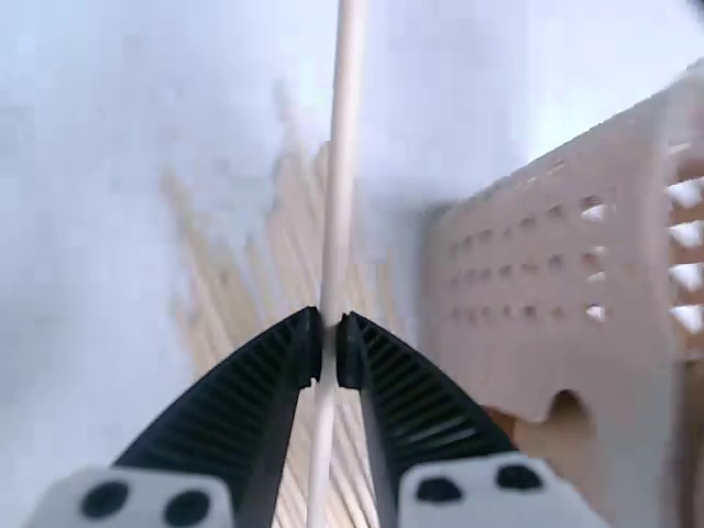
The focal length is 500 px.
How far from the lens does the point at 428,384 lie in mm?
102

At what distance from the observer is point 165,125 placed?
23.8cm

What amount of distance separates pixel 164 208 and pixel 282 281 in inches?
2.56

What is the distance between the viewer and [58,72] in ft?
0.748

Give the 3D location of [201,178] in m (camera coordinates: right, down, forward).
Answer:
(-0.070, -0.036, 0.240)

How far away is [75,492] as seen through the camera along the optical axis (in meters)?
0.072

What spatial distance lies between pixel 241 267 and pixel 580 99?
0.706ft

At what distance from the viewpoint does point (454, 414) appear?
0.307ft

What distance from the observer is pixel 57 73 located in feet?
0.748

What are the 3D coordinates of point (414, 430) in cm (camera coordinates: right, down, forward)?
(1.2, 3.1, 8.9)

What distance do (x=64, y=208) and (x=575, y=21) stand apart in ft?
0.965

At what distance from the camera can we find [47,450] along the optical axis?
22.0 centimetres

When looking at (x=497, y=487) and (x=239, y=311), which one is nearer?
(x=497, y=487)

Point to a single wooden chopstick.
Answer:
(342, 165)

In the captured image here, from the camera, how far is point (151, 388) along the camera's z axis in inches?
9.08

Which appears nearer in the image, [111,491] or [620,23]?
[111,491]

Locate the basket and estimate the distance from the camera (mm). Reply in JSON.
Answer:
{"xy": [572, 319], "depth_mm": 143}

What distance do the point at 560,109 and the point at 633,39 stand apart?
0.071 metres

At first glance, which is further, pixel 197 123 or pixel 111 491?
pixel 197 123
